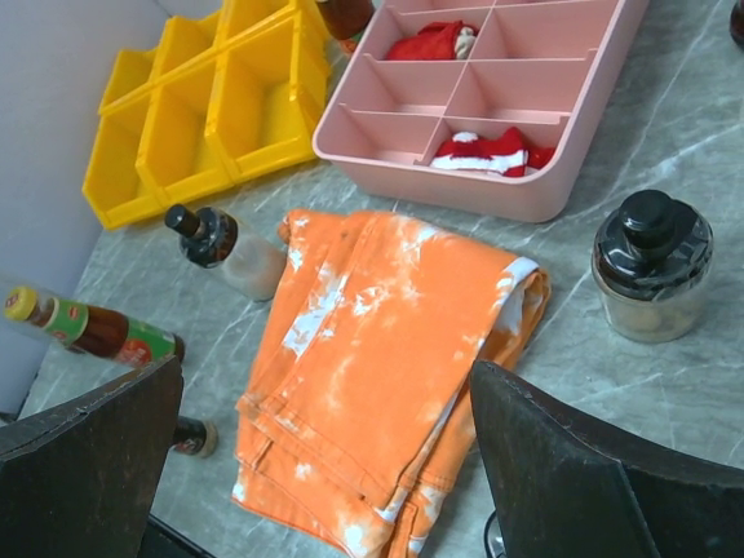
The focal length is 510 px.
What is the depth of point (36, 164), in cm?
75.0
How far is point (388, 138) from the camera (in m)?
0.521
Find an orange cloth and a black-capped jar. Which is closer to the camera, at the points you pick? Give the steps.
Orange cloth: at (370, 388), depth ≈ 42.8 cm
Black-capped jar: at (651, 265), depth ≈ 27.7 cm
Depths: 27.7 < 42.8
Answer: black-capped jar
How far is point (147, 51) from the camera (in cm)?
83.9
